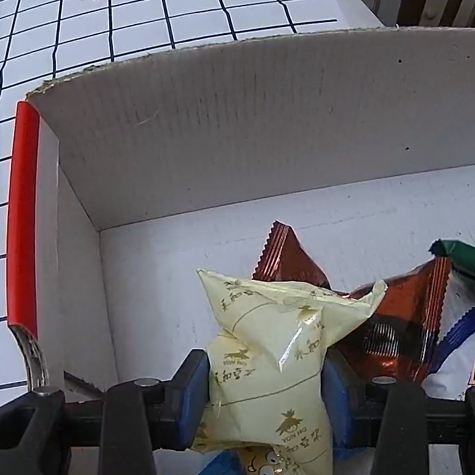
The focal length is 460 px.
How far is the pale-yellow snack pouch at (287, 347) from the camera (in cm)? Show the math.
Actual span ≈ 6.0 cm
Edge pixels: (280, 467), (292, 281)
Span in pixels = sqrt((292 - 280)^2 + (467 - 281)^2) = 186 px
Depth = focal length * actual span / span in pixels = 460 * 6.0 / 186 = 14.8 cm
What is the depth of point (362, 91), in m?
0.20
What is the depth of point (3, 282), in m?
0.23
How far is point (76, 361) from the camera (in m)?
0.16
